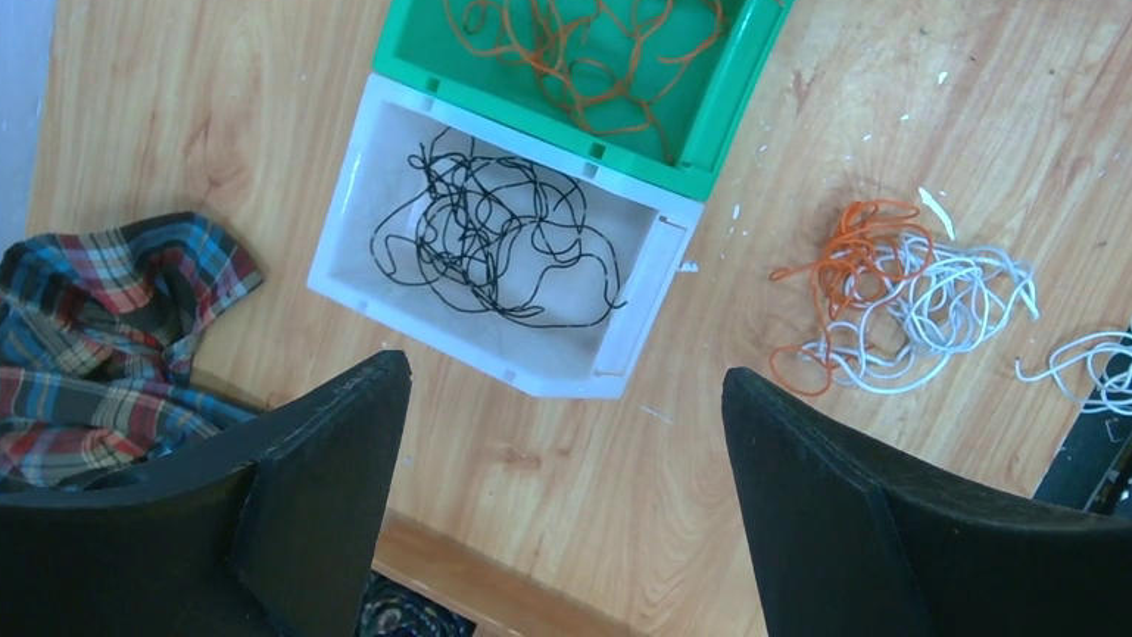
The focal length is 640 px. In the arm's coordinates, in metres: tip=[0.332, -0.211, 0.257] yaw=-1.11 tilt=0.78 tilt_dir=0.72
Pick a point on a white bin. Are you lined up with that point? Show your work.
White bin: at (552, 361)
Where the gripper would land if it went straight down: (660, 281)
Gap right in the image ≈ -0.052 m
Gap up in the image ≈ -0.042 m
Image right, in the arm's axes = (cos(yaw), sin(yaw)) = (cos(-1.11), sin(-1.11)) = (0.445, -0.896)
Image up, in the arm's axes = (-sin(yaw), cos(yaw)) = (0.896, 0.445)
Move = gap right × image right + gap up × image up = -0.052 × (0.445, -0.896) + (-0.042) × (0.896, 0.445) = (-0.061, 0.028) m
New position = tip + move = (0.332, -0.211) + (-0.061, 0.028) = (0.271, -0.183) m
Length of the move = √((-0.061)² + 0.028²) = 0.067 m
Lined up (within 0.02 m)? 0.067 ≥ 0.02, so no
